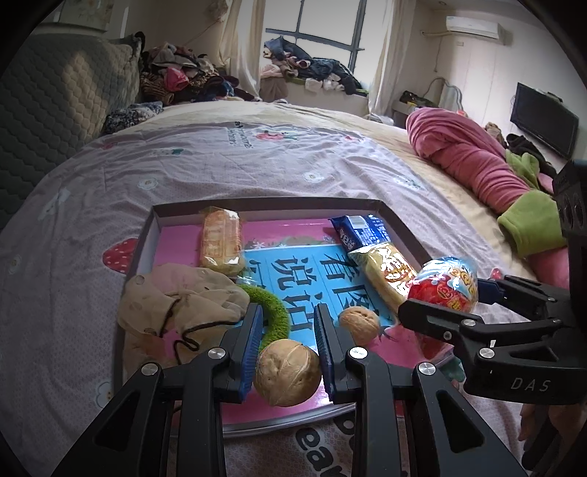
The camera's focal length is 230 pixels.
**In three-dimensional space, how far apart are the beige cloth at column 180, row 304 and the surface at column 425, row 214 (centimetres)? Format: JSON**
{"value_cm": 40.0}

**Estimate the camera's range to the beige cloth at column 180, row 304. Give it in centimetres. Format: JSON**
{"value_cm": 11.2}

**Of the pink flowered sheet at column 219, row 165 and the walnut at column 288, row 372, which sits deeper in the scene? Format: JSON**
{"value": "pink flowered sheet"}

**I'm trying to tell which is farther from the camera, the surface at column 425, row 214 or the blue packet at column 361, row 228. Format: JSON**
{"value": "surface at column 425, row 214"}

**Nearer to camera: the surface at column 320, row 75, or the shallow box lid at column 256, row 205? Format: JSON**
{"value": "shallow box lid at column 256, row 205"}

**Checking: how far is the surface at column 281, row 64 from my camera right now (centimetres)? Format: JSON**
{"value_cm": 185.7}

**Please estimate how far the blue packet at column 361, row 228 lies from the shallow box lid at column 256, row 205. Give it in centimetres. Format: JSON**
{"value_cm": 12.6}

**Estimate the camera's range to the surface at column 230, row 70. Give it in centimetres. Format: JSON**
{"value_cm": 160.1}

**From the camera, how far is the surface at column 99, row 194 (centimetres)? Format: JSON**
{"value_cm": 26.7}

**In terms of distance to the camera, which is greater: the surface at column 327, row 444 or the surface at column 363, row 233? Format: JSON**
{"value": "surface at column 363, row 233"}

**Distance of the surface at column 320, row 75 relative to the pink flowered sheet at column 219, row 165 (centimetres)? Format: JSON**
{"value_cm": 256.7}

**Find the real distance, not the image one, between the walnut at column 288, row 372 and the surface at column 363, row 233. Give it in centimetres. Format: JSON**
{"value_cm": 19.4}

